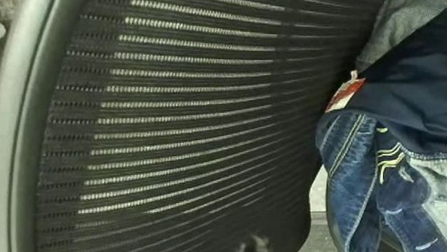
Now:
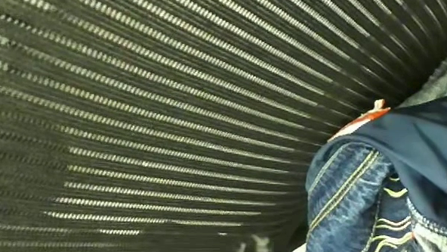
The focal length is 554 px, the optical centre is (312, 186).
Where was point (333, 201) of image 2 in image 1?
[342, 153]
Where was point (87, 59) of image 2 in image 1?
[172, 139]
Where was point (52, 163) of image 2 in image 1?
[165, 209]
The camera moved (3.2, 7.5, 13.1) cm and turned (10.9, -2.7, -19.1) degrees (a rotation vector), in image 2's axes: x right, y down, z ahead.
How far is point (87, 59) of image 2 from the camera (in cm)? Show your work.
Match in image 1: (172, 139)
Lens distortion: small
With the camera's turn undone = (172, 139) rotated by (-10.9, 2.7, 19.1) degrees = (205, 204)
Parallax in y = 204 - 59 = 145 px
Pixels from centre = 204 - 186 = 18 px
Depth = (focal length · move down - pixels from centre · move ahead) / parallax = (554 · 7.5 - 18 · 13.1) / 145 = (4155 - 235.8) / 145 = 3919.2 / 145 = 27.0 cm
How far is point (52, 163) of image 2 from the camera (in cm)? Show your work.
Match in image 1: (165, 209)
Lens distortion: small
With the camera's turn undone = (165, 209) rotated by (-10.9, 2.7, 19.1) degrees = (173, 268)
Parallax in x = 173 - 52 = 121 px
Pixels from centre = 173 - 312 = -139 px
Depth = (focal length · move right - pixels from centre · move ahead) / parallax = (554 · 3.2 - (-139) · 13.1) / 121 = (1772.8 - (-1820.9)) / 121 = 3593.7 / 121 = 29.7 cm
